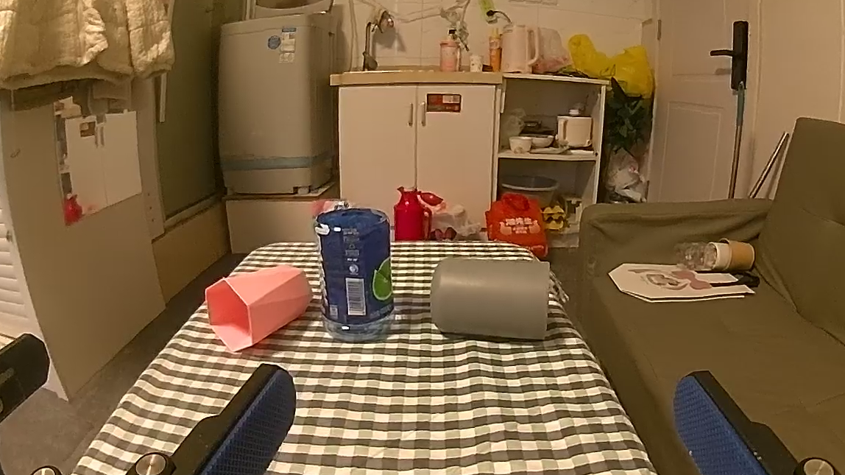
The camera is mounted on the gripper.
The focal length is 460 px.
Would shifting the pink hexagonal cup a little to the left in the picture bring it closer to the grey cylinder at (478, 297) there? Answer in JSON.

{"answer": "no"}

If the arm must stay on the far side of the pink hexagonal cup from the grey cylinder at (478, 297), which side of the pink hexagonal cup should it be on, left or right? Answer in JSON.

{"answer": "left"}

